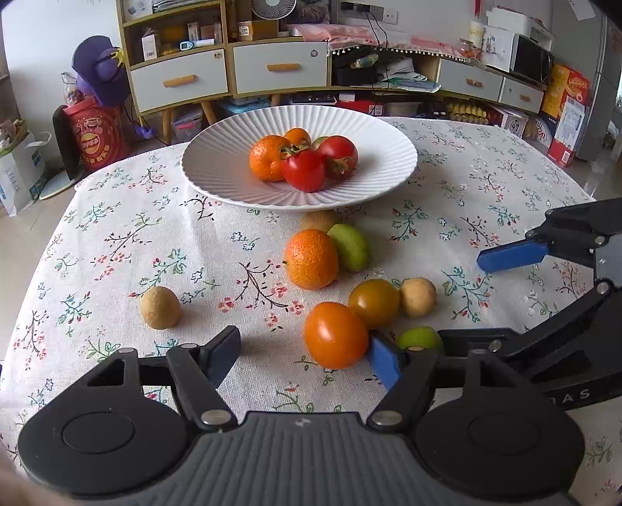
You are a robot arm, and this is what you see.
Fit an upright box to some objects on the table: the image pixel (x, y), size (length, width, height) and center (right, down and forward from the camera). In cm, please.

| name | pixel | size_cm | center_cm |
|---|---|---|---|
| orange tomato | [335, 337] | [3.2, 2.7, 2.7] | [1.1, 4.6, 14.3] |
| small tan ball | [159, 307] | [2.4, 1.9, 2.1] | [-9.0, 3.5, 15.6] |
| small tan ball | [419, 295] | [2.1, 1.8, 2.1] | [6.3, 2.9, 16.3] |
| orange tomato | [311, 256] | [3.0, 2.7, 3.1] | [0.0, 0.8, 17.5] |

